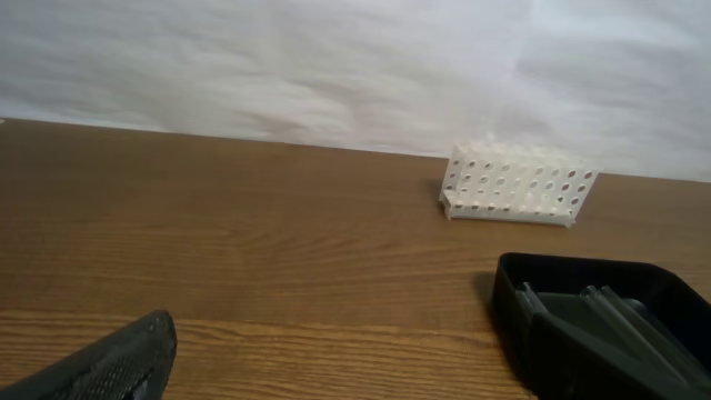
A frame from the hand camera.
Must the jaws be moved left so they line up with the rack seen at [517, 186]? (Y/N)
N
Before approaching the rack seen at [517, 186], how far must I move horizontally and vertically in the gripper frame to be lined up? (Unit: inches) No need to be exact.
right by 8 in, then down by 4 in
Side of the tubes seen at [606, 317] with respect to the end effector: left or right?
right
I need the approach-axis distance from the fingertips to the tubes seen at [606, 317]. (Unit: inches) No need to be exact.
approximately 8 in
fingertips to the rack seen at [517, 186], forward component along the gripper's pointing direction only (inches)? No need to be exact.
approximately 14 in
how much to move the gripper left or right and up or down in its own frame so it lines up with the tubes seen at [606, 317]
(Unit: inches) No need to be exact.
right by 10 in, then down by 7 in
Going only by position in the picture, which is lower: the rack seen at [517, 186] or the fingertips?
the fingertips
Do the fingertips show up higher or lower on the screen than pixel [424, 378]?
higher
